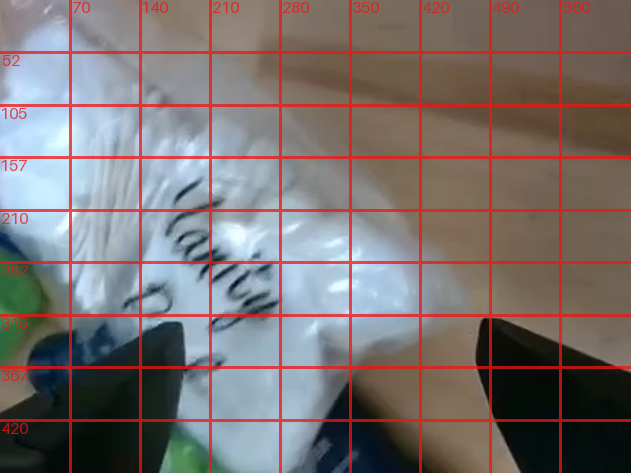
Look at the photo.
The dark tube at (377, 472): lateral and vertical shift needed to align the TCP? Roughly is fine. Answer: Right 1 inch; down 2 inches
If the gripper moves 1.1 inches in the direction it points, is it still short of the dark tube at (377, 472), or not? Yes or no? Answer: No
